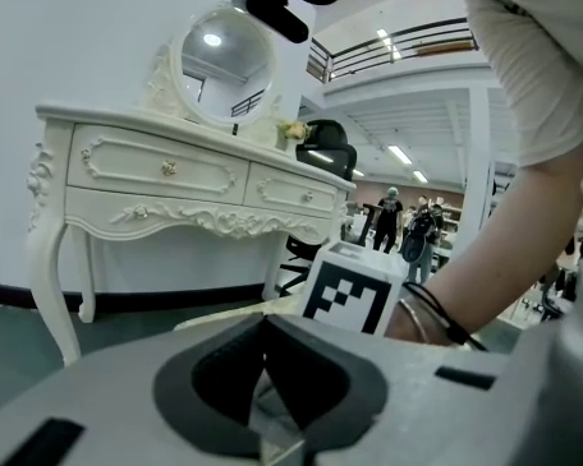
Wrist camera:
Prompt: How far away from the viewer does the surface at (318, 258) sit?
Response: Estimated at 145 mm.

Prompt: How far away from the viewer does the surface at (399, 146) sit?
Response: Estimated at 4254 mm.

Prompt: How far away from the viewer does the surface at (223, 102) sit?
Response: Estimated at 733 mm.

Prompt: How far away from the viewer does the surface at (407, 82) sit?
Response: Estimated at 2024 mm.

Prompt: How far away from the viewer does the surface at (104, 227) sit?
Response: Estimated at 266 mm.

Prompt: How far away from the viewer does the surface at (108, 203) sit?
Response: Estimated at 261 mm.

